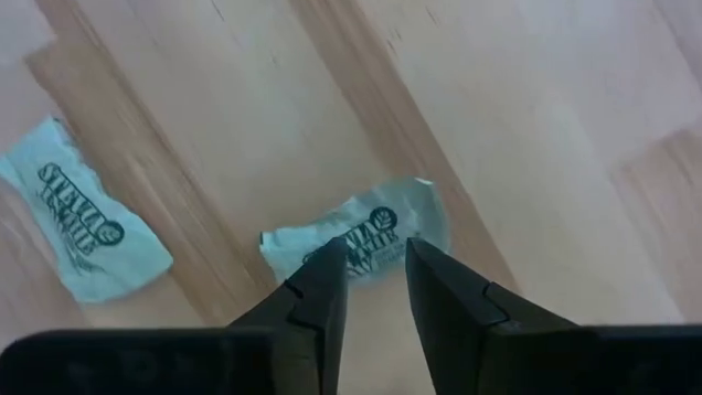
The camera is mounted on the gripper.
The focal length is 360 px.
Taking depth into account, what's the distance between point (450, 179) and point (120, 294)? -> It comes to 11.4 cm.
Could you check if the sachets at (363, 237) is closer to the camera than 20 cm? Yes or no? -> Yes
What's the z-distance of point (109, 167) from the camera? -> 11.5 cm or so.
